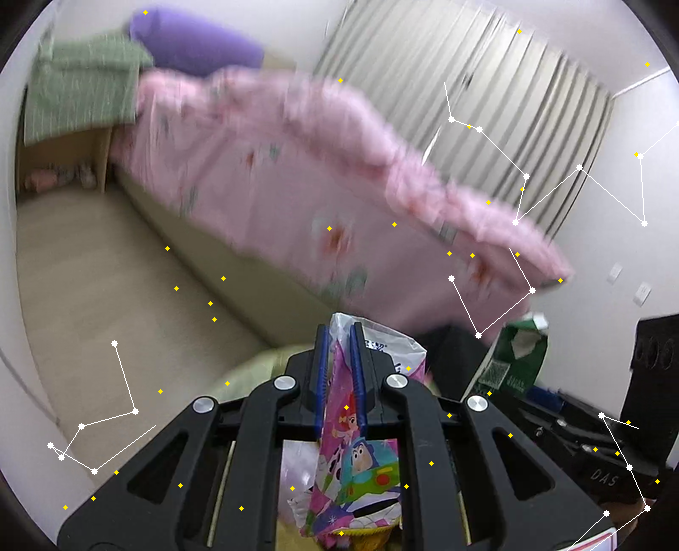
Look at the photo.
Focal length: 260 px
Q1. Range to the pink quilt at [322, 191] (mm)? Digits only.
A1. 558

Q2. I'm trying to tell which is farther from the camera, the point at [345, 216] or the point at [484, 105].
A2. point at [484, 105]

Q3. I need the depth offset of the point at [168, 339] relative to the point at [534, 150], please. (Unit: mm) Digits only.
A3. -925

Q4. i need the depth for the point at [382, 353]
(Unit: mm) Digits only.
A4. 100

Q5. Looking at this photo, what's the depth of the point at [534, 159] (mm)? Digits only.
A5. 1589

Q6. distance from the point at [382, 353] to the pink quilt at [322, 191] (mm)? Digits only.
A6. 506

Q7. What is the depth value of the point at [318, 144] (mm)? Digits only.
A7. 521

